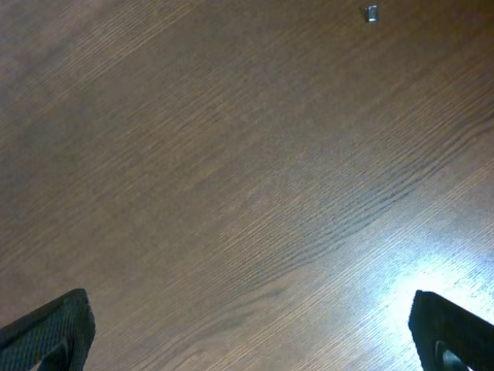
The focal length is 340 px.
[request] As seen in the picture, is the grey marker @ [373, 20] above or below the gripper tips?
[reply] above
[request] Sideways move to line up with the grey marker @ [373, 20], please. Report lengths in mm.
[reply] 120 right
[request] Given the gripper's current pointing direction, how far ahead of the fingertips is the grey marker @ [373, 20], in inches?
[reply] 12.1
